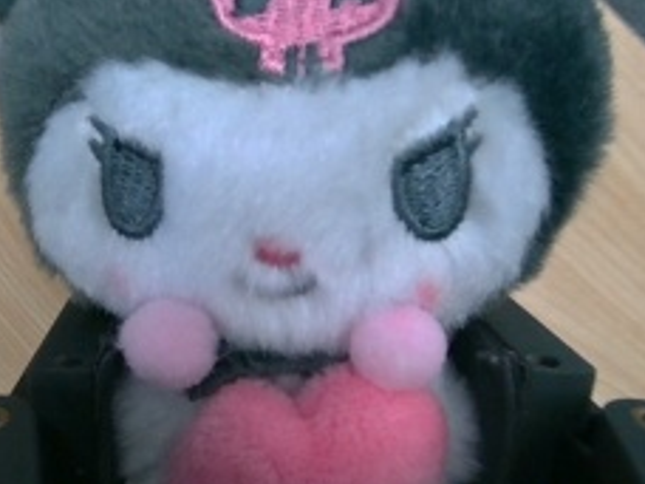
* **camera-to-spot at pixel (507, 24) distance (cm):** 6.7
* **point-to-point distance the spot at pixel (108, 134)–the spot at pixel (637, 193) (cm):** 32.0
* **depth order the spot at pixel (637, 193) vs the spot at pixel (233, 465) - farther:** spot at pixel (637, 193)
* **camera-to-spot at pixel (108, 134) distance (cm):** 6.4
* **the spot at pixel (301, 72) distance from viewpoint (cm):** 6.4
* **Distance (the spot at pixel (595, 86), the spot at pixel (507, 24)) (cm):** 1.2
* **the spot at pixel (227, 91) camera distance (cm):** 6.4
